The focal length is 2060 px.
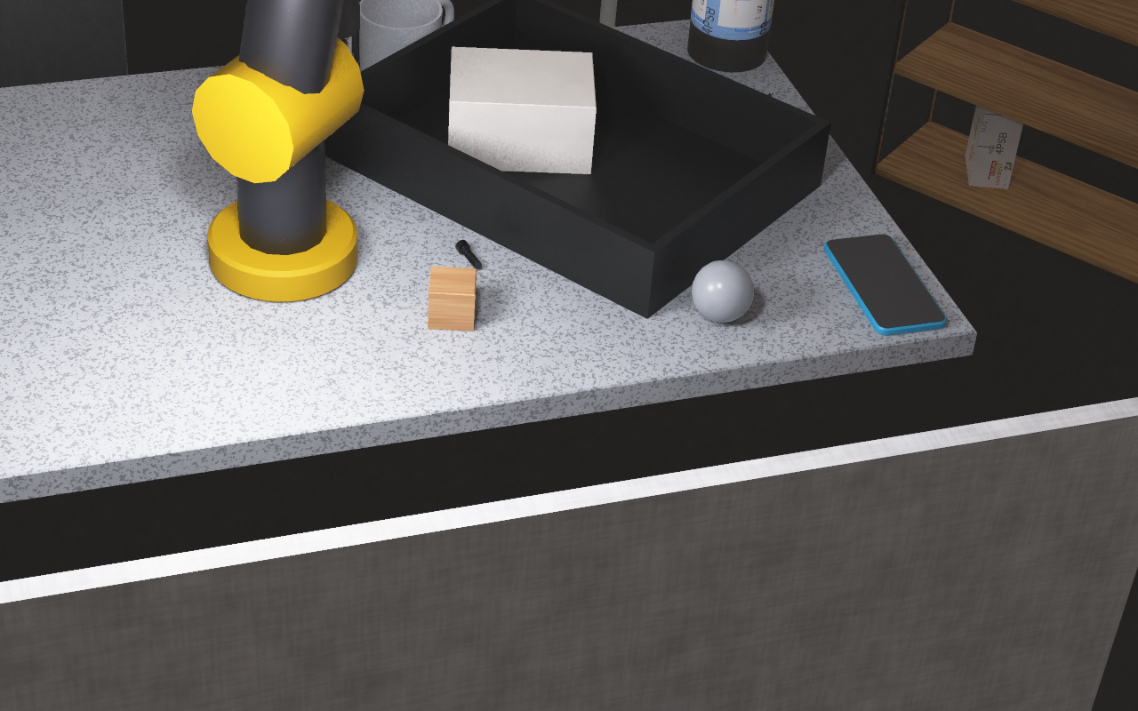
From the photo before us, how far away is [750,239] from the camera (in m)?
2.00

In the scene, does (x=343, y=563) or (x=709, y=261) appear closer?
(x=343, y=563)

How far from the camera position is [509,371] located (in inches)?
71.38

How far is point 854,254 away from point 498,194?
347 millimetres

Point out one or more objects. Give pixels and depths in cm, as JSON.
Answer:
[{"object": "ball", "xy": [723, 291], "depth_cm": 185.0}, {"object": "box", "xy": [524, 108], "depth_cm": 201.3}]

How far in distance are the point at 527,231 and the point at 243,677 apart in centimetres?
60.8

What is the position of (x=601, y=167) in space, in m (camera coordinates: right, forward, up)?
(0.033, 2.075, 0.190)

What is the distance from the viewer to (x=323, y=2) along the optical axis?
67.14 inches

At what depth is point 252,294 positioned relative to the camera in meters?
1.86

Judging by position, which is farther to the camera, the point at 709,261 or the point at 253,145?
the point at 709,261

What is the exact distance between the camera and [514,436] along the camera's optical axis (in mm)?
2909

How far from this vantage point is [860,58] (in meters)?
3.82

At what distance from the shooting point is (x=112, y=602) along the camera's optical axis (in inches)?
54.60

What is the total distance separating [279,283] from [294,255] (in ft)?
0.11

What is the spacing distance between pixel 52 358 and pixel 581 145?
56.7 centimetres

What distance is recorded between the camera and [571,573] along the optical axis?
1.51 meters

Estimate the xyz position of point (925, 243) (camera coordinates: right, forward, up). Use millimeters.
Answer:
(581, 3353, 182)

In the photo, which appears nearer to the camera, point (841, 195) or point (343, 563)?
point (343, 563)
